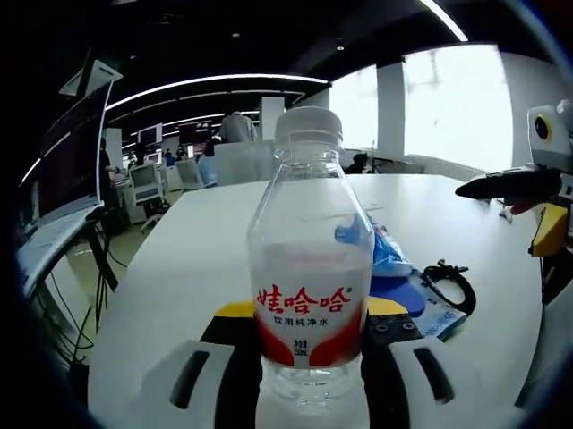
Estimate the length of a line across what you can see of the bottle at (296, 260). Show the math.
Physical size ≈ 5.0 cm
Edge pixels: (250, 264), (371, 254)
Size in pixels = √((371 − 250)² + (264 − 254)²) = 121 px
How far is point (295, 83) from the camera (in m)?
4.198
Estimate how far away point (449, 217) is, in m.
0.503
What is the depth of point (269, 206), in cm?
7.5
